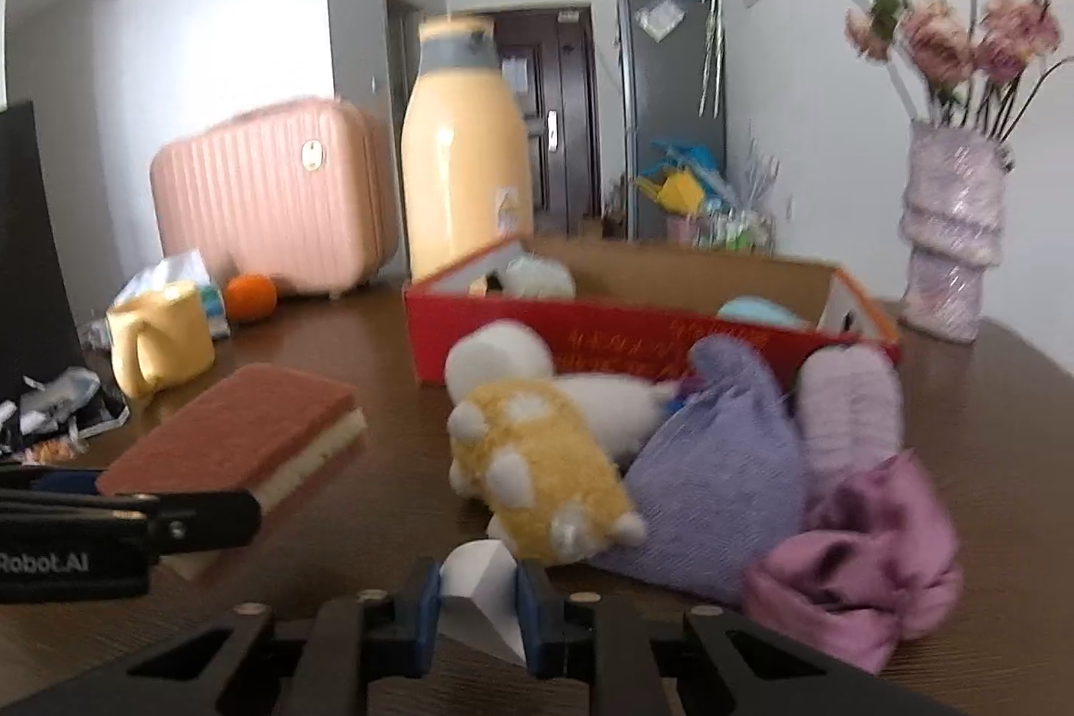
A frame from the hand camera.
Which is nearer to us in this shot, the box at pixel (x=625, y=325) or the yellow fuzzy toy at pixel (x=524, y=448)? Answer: The yellow fuzzy toy is closest.
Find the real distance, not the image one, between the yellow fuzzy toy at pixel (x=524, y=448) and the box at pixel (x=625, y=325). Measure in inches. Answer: 5.6 inches or so.
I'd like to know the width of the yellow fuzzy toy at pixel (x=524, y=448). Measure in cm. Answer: Approximately 5.1 centimetres.
